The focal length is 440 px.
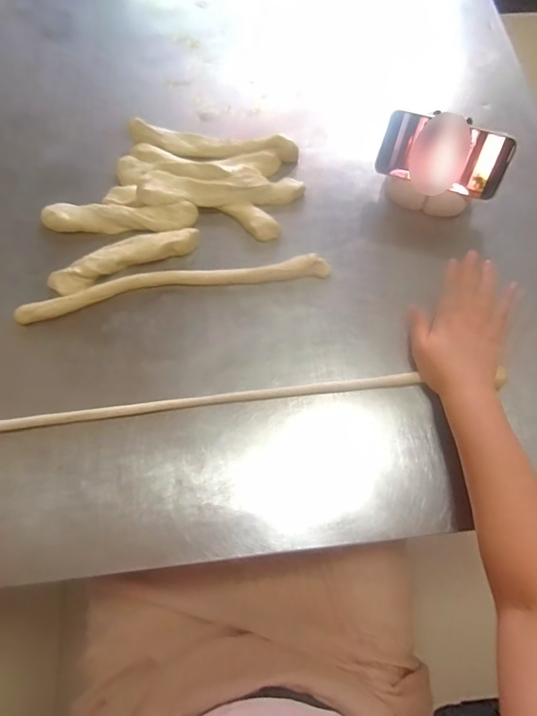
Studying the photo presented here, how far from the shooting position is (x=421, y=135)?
0.548 metres

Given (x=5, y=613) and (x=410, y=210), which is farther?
(x=5, y=613)

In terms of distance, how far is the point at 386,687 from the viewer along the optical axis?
1.615 ft

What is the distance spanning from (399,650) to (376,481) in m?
0.241

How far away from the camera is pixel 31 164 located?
0.627 metres

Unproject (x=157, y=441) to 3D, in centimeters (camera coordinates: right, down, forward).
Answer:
(-12.1, 9.3, 48.3)

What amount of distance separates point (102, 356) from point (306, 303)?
24.9cm

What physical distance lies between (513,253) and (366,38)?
1.525ft

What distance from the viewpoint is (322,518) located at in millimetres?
455

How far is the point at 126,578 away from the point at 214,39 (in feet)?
2.758

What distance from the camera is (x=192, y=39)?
760 millimetres

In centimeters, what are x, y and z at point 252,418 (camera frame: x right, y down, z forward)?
(-1.8, 6.9, 49.1)

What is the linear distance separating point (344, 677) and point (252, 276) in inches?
19.12

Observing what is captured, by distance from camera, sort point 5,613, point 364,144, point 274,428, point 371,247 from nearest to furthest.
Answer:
point 274,428 → point 371,247 → point 364,144 → point 5,613

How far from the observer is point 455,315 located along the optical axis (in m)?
0.492

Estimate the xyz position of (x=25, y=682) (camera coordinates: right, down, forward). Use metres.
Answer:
(-0.601, 0.804, 1.067)

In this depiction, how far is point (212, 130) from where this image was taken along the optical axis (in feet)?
2.160

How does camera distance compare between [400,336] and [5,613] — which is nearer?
[400,336]

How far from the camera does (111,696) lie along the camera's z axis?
511mm

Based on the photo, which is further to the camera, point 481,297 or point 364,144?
point 364,144

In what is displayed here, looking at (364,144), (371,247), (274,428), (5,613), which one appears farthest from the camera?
(5,613)

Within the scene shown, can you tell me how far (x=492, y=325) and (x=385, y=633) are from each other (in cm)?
38.4

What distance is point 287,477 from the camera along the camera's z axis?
469mm
